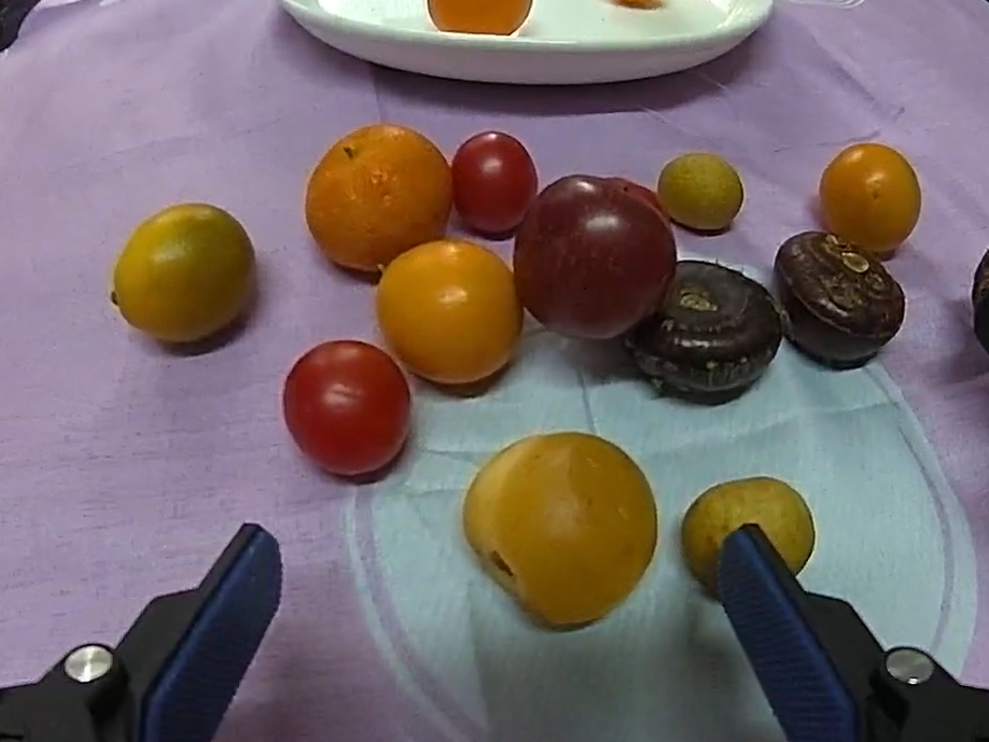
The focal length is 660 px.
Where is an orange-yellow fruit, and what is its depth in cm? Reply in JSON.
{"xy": [561, 528], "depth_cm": 11.4}
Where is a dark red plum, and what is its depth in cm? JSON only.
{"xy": [594, 256], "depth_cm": 13.8}
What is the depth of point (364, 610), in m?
0.13
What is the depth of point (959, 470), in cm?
15.0
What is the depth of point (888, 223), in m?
0.19
